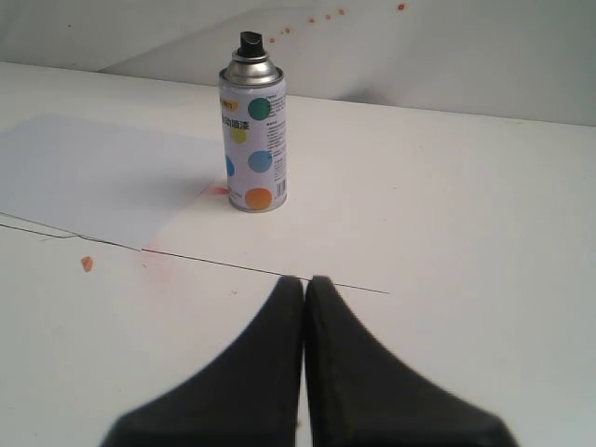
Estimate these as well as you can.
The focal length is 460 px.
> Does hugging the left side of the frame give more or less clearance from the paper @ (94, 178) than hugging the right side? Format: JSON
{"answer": "less"}
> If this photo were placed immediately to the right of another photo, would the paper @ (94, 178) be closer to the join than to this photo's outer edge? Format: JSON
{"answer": "yes"}
